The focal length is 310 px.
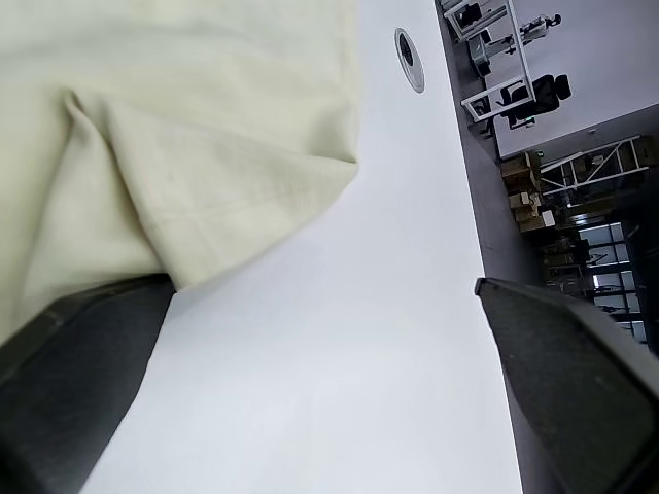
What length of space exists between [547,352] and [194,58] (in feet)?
0.455

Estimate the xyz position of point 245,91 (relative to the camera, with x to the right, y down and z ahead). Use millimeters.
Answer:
(-34, -71, 128)

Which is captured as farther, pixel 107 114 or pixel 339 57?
pixel 339 57

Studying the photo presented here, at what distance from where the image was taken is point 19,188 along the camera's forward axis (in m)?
0.070

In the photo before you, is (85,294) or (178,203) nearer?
(85,294)

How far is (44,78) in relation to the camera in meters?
0.077

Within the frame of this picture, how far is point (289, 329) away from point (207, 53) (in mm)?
111

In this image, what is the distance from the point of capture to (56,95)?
0.078 meters

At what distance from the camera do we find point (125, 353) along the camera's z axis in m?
0.070

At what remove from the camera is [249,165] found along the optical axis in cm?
11.5

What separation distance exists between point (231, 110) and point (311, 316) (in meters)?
0.092

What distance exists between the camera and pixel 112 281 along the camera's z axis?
79 mm

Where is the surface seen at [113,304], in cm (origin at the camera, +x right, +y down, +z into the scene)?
(-4.4, 0.8, 6.5)

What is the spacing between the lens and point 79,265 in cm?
7.5

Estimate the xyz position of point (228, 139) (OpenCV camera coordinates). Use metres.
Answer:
(-0.036, -0.045, 0.111)

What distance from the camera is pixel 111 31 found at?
0.303ft

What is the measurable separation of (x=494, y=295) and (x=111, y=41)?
0.135m

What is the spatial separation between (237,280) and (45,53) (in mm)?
79

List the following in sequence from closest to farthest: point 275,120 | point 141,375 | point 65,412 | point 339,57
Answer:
point 65,412 → point 141,375 → point 275,120 → point 339,57

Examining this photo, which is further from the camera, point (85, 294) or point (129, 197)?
point (129, 197)

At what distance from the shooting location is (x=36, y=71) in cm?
7.6

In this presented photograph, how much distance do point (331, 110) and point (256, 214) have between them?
0.100 m

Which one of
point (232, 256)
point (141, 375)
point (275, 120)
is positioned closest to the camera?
point (141, 375)
